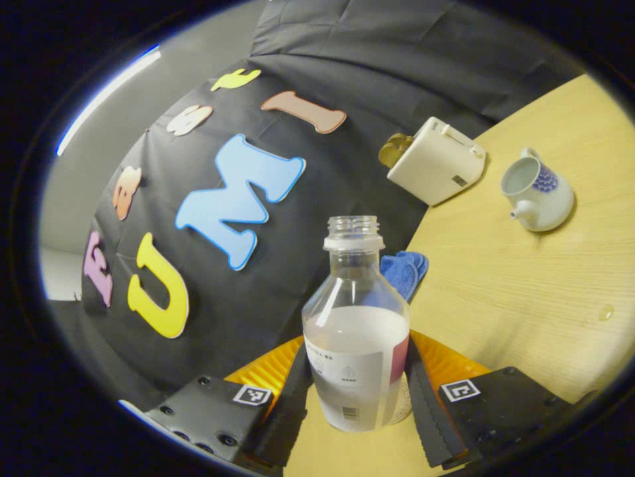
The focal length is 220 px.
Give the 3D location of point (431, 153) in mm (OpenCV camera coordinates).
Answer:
(216, -193, 338)

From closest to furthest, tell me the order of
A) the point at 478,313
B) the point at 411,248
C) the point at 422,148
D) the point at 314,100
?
1. the point at 478,313
2. the point at 422,148
3. the point at 411,248
4. the point at 314,100

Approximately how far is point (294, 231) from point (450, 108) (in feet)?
2.134

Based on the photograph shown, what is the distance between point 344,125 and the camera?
601 mm

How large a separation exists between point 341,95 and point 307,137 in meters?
0.275

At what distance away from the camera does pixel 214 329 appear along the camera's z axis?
52.9 centimetres

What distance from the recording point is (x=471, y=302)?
0.686ft

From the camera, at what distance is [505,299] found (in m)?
0.154

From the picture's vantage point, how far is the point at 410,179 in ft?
1.515

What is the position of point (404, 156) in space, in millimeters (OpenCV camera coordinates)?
(185, -208, 406)

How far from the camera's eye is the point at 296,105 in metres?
0.611

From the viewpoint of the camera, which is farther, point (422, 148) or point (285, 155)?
point (285, 155)

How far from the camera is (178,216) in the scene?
0.578m

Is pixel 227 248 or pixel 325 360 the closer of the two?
pixel 325 360

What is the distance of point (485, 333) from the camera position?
0.155 meters

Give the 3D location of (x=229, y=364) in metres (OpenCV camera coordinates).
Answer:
(-0.298, 0.438, 0.513)

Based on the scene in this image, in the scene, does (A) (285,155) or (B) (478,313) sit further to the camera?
(A) (285,155)

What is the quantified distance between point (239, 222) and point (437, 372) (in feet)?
1.899

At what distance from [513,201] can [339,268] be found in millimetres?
198

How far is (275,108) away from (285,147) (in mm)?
220

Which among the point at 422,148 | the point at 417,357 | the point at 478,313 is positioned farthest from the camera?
the point at 422,148

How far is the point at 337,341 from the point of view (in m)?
0.093

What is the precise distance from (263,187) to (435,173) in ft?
1.465
